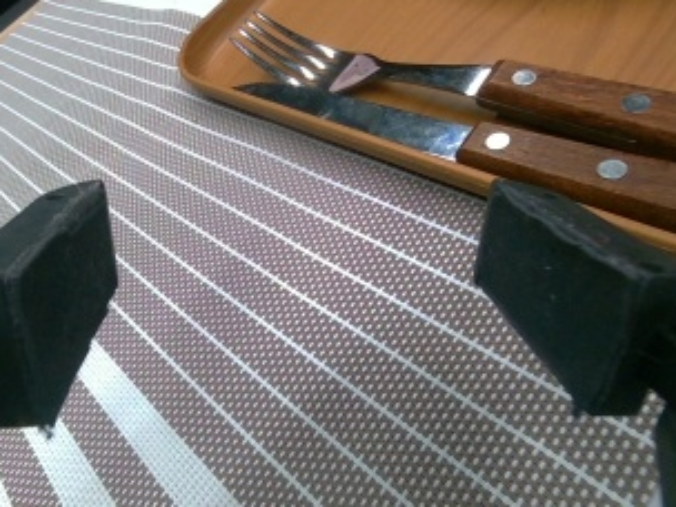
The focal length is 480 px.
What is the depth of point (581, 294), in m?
0.07
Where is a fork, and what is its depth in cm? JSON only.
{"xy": [299, 61], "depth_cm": 19.6}
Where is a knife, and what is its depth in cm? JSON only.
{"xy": [674, 196], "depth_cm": 10.4}
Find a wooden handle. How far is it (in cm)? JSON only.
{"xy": [652, 123], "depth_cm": 11.1}
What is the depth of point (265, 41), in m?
0.21
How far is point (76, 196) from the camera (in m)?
0.09
